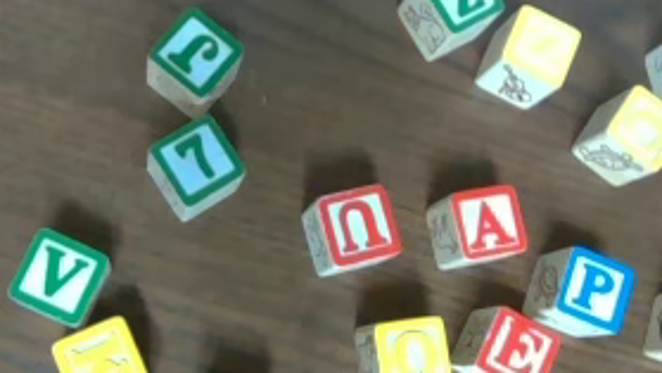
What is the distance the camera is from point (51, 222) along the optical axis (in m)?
0.320

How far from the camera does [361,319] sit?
1.129ft

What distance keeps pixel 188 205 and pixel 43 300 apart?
0.068 meters

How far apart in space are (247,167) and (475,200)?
99mm

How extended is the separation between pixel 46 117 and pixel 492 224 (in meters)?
0.198

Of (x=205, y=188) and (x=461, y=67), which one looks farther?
(x=461, y=67)

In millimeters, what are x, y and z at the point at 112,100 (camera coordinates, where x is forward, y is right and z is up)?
(339, -98, 38)

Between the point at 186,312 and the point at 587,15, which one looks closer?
the point at 186,312

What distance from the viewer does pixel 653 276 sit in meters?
0.384

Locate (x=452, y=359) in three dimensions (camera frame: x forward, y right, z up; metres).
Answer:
(0.346, 0.053, -0.077)

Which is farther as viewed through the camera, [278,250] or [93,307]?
[278,250]

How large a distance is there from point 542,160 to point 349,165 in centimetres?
9.4

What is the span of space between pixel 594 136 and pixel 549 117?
2.6cm

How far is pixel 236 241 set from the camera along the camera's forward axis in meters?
0.338

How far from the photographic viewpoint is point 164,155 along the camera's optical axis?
309mm

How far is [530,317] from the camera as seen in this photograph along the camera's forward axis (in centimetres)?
35.8

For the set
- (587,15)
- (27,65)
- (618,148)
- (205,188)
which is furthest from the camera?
(587,15)

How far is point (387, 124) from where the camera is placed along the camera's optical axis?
1.211ft

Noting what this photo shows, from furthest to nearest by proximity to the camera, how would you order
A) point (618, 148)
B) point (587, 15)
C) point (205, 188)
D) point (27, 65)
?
point (587, 15)
point (618, 148)
point (27, 65)
point (205, 188)

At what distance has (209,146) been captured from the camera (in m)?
0.315

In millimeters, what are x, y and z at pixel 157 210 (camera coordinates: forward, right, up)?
(333, -76, -10)

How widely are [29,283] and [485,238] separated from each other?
18.7cm

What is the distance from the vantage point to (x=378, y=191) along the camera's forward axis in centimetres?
32.8
